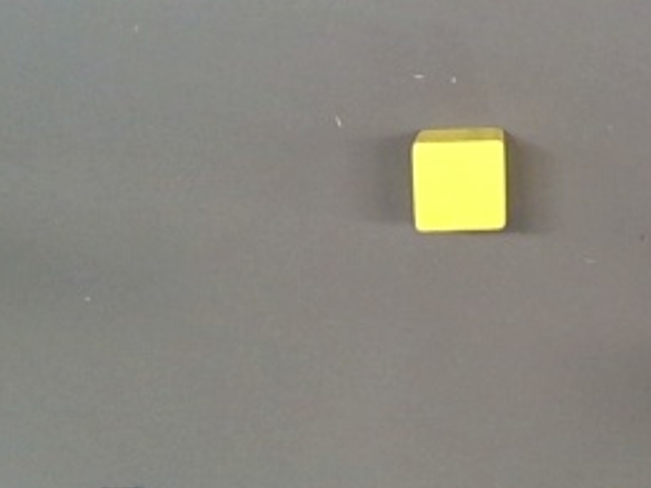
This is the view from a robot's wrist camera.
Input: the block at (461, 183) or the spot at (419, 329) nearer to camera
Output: block at (461, 183)
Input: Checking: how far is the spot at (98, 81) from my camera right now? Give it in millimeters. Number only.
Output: 594
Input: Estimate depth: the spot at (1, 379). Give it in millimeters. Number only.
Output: 657
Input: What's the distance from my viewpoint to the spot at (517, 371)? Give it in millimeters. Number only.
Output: 587
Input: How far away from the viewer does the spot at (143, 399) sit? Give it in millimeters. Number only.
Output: 641
